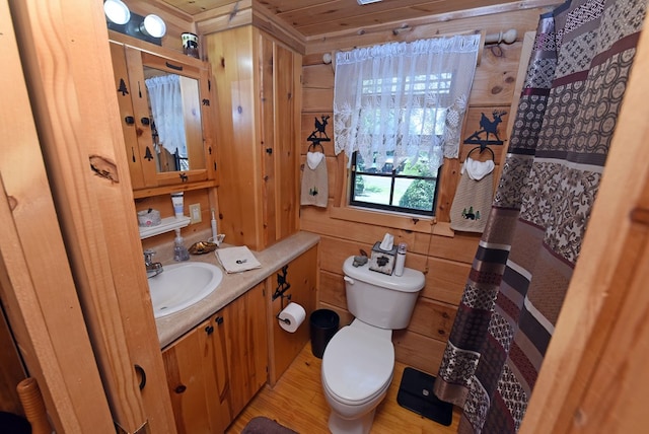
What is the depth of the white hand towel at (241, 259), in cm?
140.8
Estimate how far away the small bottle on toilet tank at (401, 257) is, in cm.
147.1
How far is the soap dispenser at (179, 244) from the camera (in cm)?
140.1
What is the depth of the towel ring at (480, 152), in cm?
128.6
